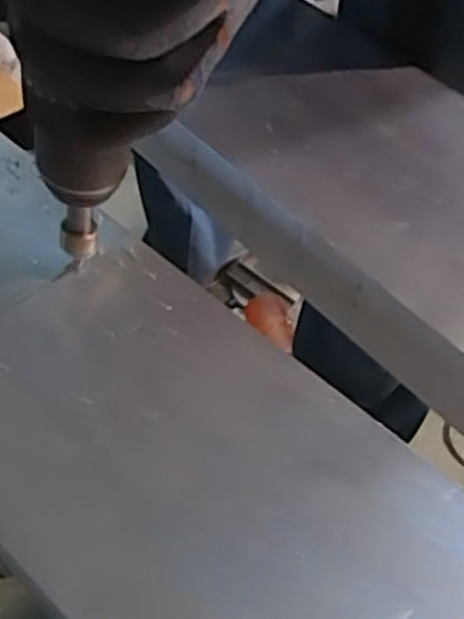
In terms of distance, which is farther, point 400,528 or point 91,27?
point 400,528

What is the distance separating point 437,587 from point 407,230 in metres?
0.19

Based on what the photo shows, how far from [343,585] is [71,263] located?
0.20 m

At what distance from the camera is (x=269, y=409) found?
326 mm

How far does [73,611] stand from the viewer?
0.26m

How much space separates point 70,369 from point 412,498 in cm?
15.8

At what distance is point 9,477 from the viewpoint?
0.951ft

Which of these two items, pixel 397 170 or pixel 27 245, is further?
pixel 397 170

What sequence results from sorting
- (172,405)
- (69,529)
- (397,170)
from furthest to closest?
(397,170) → (172,405) → (69,529)

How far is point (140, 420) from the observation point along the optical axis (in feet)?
1.02

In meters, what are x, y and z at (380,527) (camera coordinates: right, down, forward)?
(0.060, 0.087, 0.291)

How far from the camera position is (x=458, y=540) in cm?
28.6

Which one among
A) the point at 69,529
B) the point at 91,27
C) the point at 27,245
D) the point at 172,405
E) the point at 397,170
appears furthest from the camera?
the point at 397,170

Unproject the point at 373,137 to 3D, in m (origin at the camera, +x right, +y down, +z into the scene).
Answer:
(0.080, -0.095, 0.441)

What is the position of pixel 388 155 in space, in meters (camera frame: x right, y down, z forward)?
(0.085, -0.083, 0.429)

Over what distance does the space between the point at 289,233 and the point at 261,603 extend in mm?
207

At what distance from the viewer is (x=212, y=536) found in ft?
0.94

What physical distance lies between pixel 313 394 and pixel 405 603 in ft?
0.32

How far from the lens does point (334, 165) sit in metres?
0.43

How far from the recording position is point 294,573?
280 millimetres

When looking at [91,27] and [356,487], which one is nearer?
[91,27]

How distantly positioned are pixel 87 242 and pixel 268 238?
113 millimetres

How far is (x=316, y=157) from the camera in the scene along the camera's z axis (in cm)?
43.3
